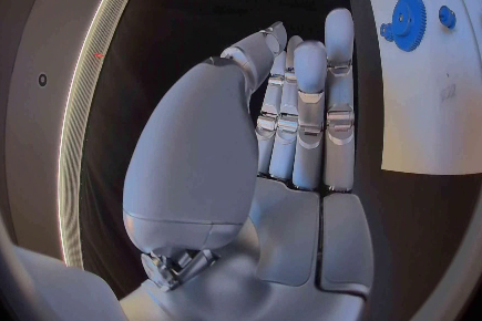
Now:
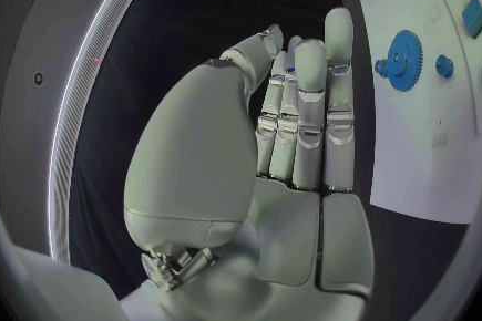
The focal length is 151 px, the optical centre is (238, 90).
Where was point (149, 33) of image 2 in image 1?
[151, 23]
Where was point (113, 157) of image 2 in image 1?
[121, 149]
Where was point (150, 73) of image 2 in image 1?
[154, 62]
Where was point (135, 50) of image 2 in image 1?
[138, 41]
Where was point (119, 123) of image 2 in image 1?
[125, 115]
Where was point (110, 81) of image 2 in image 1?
[114, 75]
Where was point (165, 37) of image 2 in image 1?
[168, 25]
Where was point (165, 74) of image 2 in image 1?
[170, 61]
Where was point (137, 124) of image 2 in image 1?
[144, 114]
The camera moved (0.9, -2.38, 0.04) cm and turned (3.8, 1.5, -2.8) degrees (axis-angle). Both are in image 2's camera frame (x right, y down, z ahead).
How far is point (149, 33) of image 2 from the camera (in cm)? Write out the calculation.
In image 1: (151, 23)
Lens distortion: too large to triangulate
Depth by eye ≈ 92.1 cm
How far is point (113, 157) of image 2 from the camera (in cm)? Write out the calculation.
In image 1: (121, 149)
Lens distortion: too large to triangulate
Depth by eye ≈ 72.1 cm
